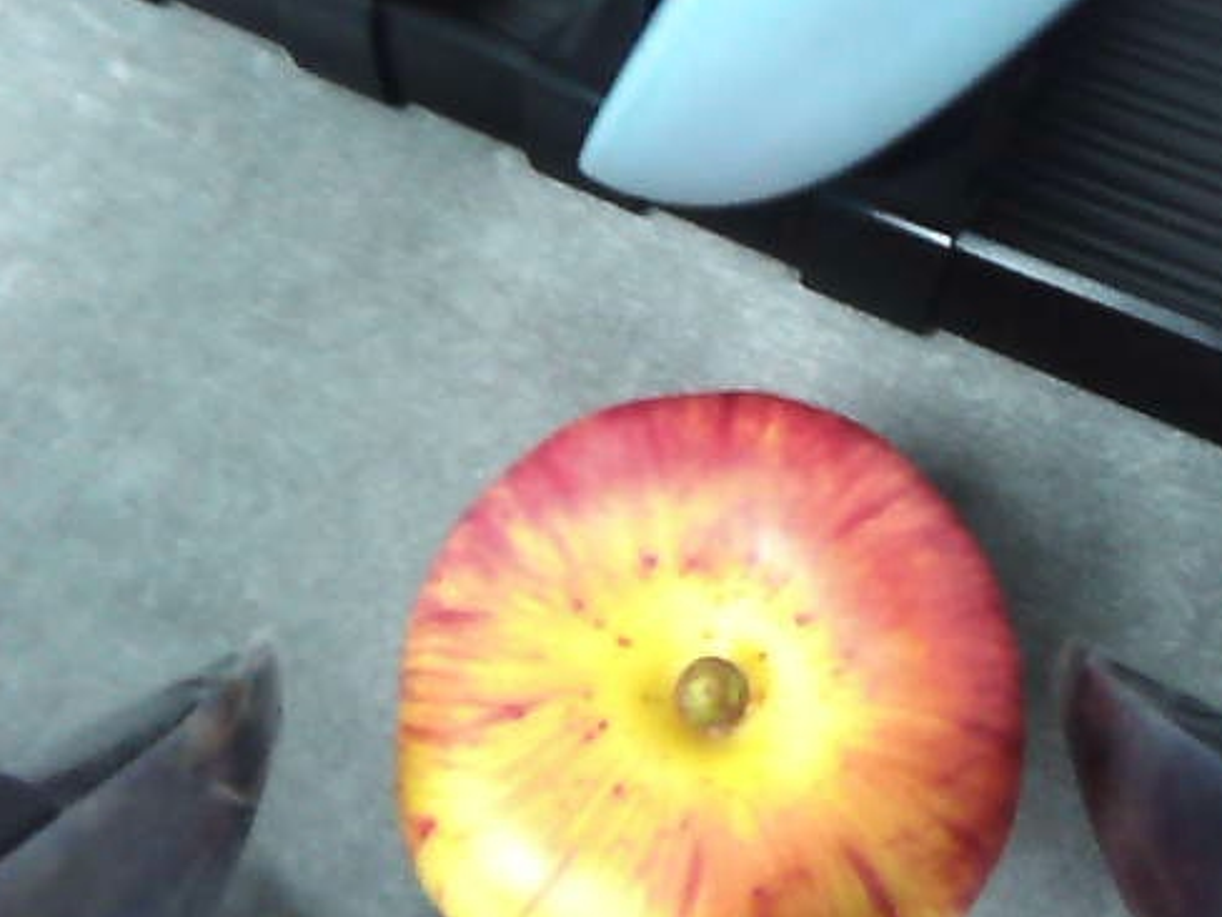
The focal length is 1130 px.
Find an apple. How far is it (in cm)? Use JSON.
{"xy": [712, 710], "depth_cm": 10.3}
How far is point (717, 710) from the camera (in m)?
0.103
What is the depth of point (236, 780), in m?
0.117
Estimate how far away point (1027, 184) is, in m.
0.186
